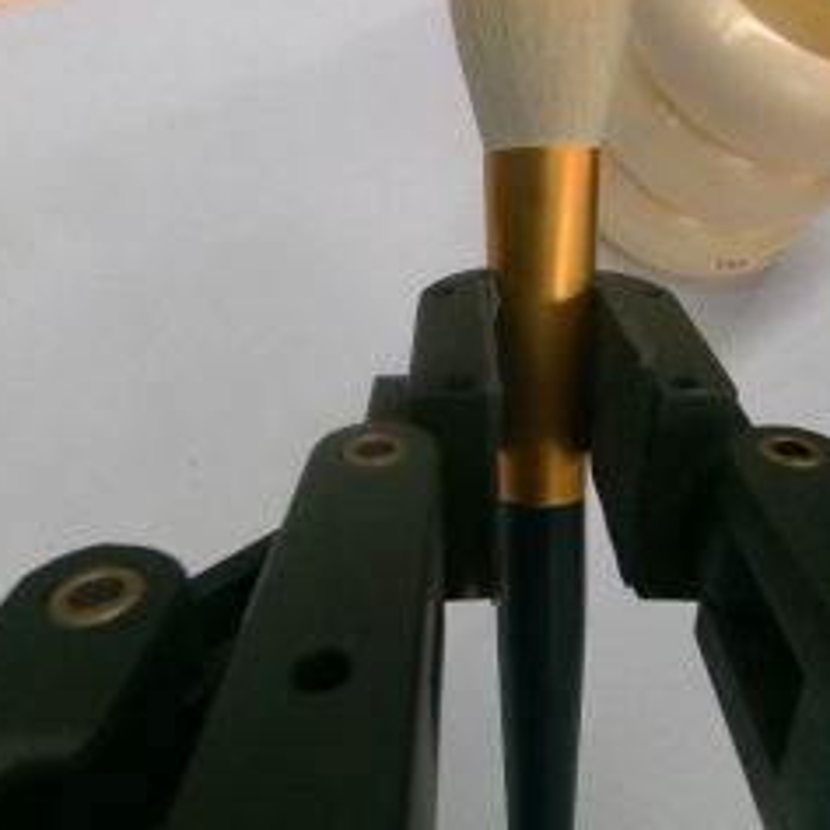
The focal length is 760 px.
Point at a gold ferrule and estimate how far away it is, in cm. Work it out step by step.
Pixel: (541, 176)
Endpoints: (542, 148), (542, 506)
Span in pixels = 506 - 148 = 358 px
Real span ≈ 4.7 cm
Distance = focal length × real span / span in pixels = 760 × 4.7 / 358 = 10.0 cm
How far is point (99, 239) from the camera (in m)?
0.24
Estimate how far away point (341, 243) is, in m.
0.26
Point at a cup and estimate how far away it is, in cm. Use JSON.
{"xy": [782, 85], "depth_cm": 19.8}
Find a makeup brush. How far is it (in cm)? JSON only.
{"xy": [541, 36], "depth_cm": 9.1}
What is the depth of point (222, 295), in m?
0.24
